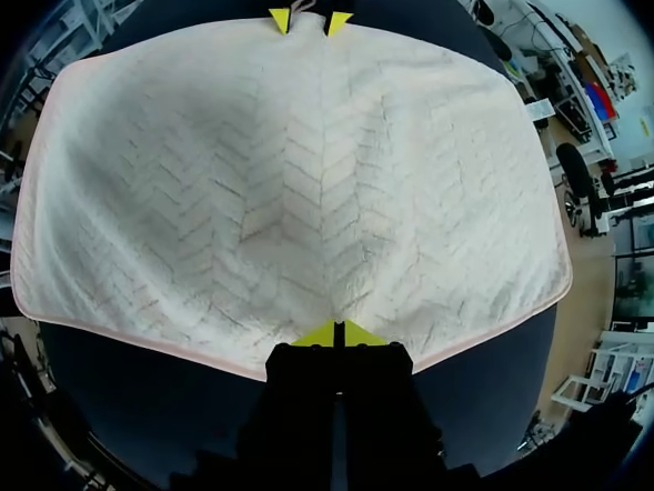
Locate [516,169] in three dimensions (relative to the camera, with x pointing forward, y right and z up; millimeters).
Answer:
(192, 216, 87)

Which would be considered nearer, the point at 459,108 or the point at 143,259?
the point at 143,259

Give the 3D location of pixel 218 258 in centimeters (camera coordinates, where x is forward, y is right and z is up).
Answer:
(14.6, -7.4, -0.9)

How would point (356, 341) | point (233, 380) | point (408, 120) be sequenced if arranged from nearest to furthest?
point (356, 341) < point (233, 380) < point (408, 120)

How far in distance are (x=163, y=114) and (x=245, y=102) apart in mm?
84

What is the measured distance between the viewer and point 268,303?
146 mm

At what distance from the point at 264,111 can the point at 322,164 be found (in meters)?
0.069

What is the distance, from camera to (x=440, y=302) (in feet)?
0.529

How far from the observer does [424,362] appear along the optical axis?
0.152 meters

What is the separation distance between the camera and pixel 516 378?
0.171 metres

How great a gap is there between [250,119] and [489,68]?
0.343m

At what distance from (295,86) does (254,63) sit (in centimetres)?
5.6

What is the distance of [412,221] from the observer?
167 millimetres

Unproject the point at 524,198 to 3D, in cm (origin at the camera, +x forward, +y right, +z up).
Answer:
(18.9, 22.0, 5.3)

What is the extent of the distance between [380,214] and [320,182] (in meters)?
0.049

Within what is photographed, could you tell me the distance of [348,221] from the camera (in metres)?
0.160

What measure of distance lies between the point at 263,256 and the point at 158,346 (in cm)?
10.9

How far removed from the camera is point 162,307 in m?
0.133

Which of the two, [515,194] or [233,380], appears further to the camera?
[515,194]

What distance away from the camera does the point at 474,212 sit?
0.176 m

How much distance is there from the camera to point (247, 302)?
144mm

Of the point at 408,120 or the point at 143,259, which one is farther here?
the point at 408,120

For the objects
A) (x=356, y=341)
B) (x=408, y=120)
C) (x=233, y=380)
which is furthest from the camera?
(x=408, y=120)
